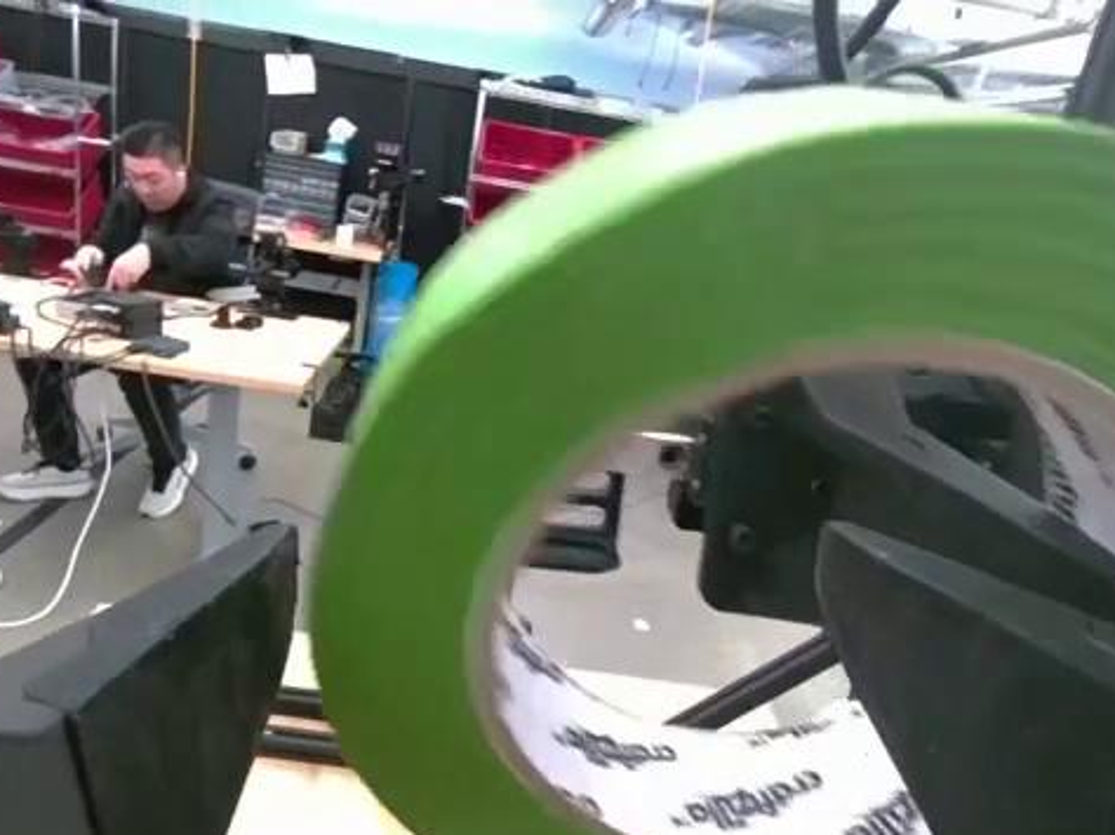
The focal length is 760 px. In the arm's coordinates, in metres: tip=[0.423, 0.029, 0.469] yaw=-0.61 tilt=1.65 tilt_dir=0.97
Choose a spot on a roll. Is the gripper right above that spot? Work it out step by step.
Roll: pixel (448, 473)
Spot straight below the gripper: (543, 681)
Offset right in the picture ≈ -0.017 m
Offset up in the picture ≈ -0.029 m, after correcting for the viewing angle (in raw pixels, the point is above the landing spot)
Picture right, in the arm's axes = (cos(yaw), sin(yaw)) = (cos(-0.61), sin(-0.61)) = (0.820, -0.573)
Picture up, in the arm's axes = (-sin(yaw), cos(yaw)) = (0.573, 0.820)
Move = offset right * picture right + offset up * picture up = -0.017 * (0.820, -0.573) + (-0.029) * (0.573, 0.820) = (-0.031, -0.014) m
Goal = tip + move = (0.423, 0.029) + (-0.031, -0.014) = (0.392, 0.015) m
Length of the move = sqrt((-0.031)^2 + (-0.014)^2) = 0.034 m
Lined up (within 0.02 m)? 0.034 >= 0.02, so no
